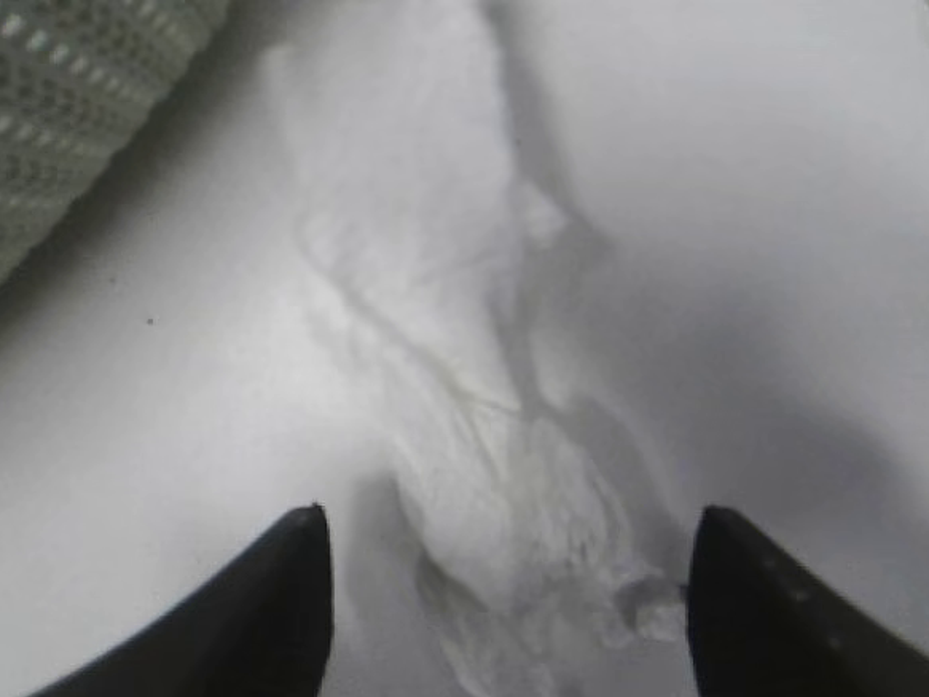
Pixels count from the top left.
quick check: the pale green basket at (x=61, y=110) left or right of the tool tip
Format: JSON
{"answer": "left"}
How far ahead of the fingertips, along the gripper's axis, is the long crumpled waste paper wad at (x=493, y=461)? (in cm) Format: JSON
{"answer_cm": 1.8}
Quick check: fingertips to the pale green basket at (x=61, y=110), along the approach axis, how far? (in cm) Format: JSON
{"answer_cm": 0.8}
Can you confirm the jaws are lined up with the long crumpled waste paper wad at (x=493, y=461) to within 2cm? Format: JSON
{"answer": true}
